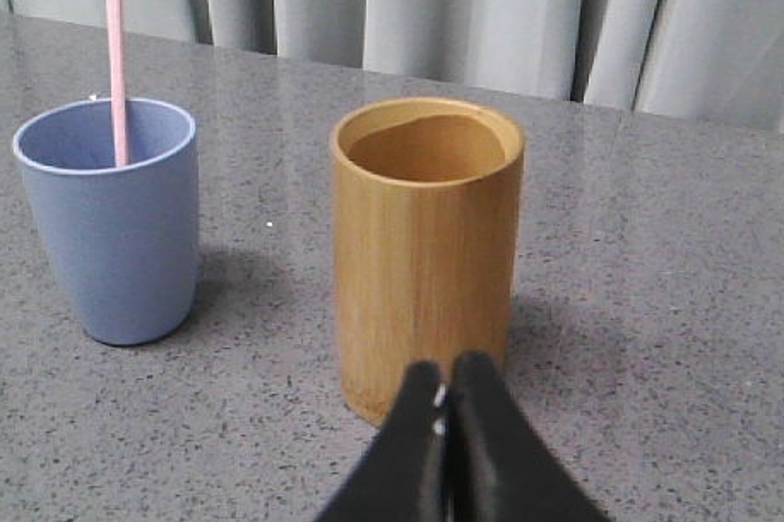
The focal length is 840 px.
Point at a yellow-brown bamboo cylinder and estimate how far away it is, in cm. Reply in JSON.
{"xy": [425, 166], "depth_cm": 38.9}
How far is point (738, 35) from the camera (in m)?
0.661
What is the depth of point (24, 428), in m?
0.367
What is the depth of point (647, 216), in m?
0.549
